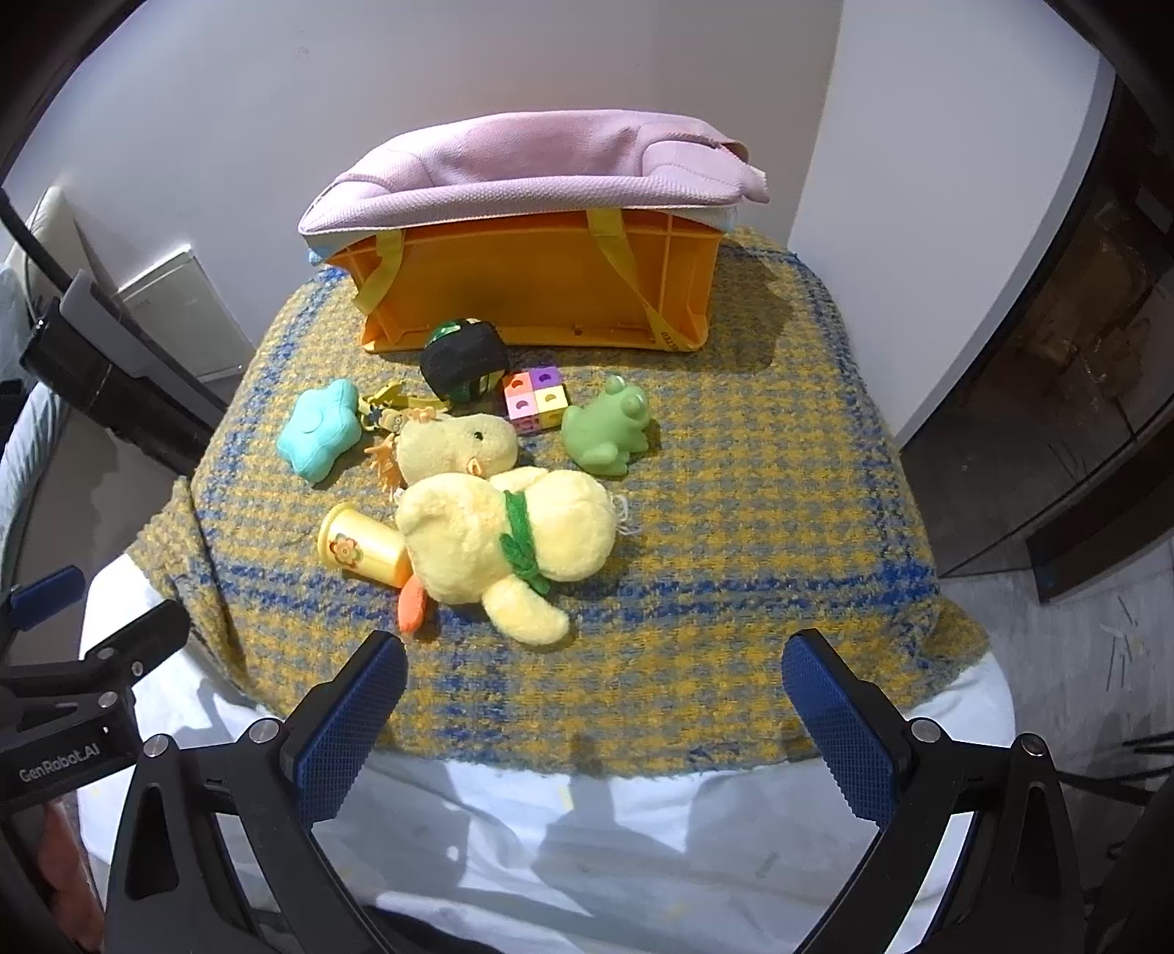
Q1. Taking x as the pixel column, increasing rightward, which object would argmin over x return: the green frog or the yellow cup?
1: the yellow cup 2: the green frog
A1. 1

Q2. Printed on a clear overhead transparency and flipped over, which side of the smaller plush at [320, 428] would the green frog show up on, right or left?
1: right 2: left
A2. 2

